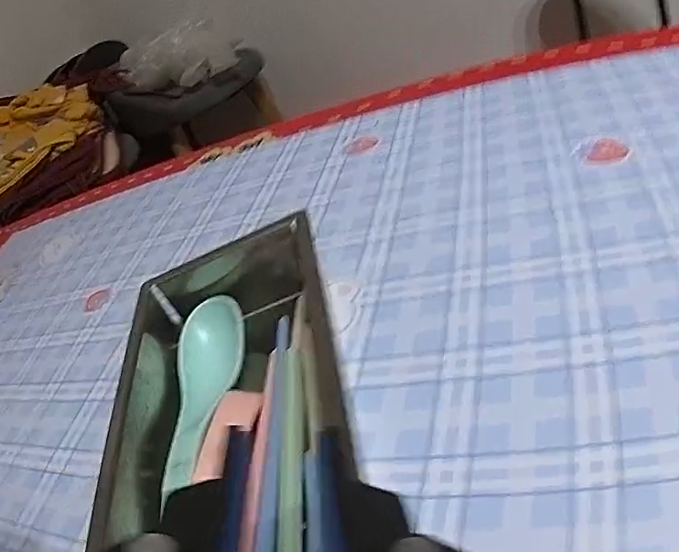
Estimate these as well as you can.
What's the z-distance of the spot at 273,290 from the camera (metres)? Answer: 0.287
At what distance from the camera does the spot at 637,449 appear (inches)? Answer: 6.2
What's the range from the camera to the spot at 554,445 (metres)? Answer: 0.173
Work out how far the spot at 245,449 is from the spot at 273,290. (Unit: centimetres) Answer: 17.6
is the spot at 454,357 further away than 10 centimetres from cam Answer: yes
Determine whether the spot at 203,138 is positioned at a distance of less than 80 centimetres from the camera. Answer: no
